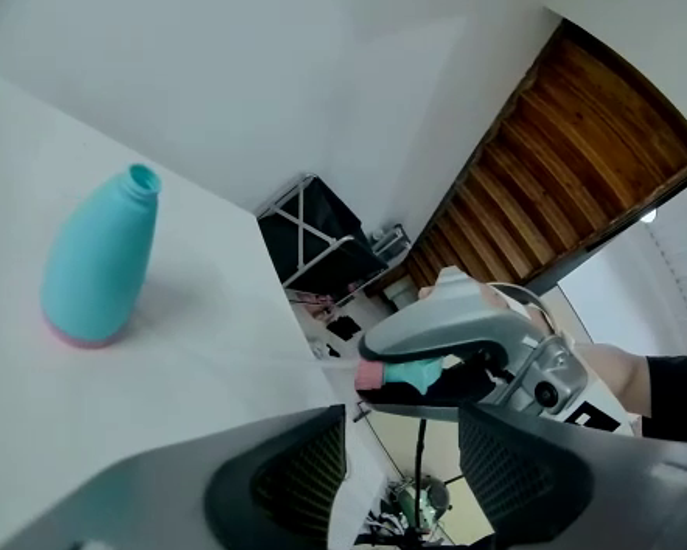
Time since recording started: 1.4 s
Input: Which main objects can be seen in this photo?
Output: turquoise bottle, pink-and-teal spray head, brown staircase, black fabric bin with a frame
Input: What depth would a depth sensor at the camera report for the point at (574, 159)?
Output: 102 cm
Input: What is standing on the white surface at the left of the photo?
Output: an open turquoise bottle
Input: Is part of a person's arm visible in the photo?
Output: Yes, part of a person's arm is visible.
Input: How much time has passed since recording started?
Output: 1.4 s
